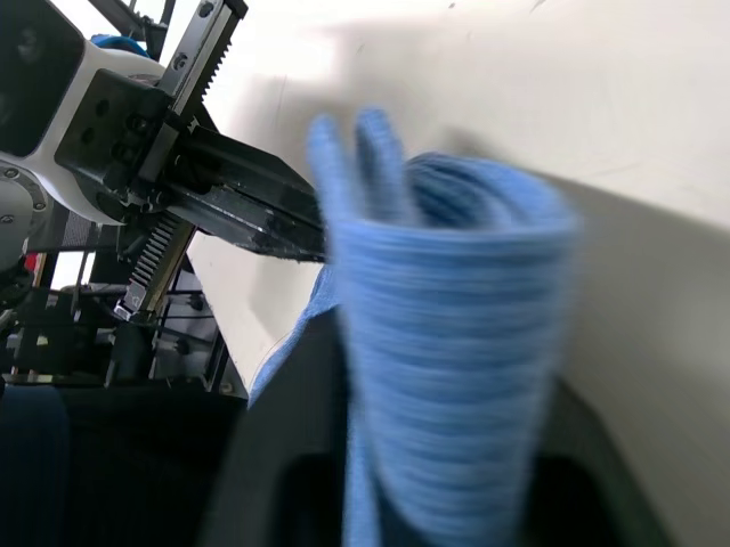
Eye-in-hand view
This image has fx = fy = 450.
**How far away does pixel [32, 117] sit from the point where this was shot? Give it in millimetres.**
Approximately 130 mm.

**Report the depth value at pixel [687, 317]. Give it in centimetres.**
Approximately 7.5 cm.

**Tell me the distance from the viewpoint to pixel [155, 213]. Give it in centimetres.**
Approximately 16.5 cm.

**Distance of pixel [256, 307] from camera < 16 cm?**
No.

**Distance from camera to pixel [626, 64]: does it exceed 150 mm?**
No.

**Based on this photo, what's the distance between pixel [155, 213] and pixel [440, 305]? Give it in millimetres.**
Approximately 139 mm.

